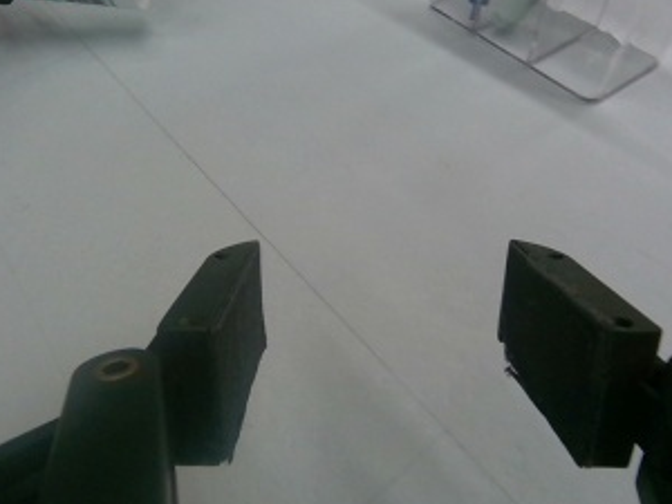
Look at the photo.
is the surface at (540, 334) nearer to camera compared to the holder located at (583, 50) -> yes
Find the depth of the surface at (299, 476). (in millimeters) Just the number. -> 155
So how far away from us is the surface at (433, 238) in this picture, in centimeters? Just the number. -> 20.4
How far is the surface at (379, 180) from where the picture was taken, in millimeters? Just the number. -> 224
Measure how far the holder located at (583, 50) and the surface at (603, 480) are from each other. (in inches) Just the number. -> 7.5
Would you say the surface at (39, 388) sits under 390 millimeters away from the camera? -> yes
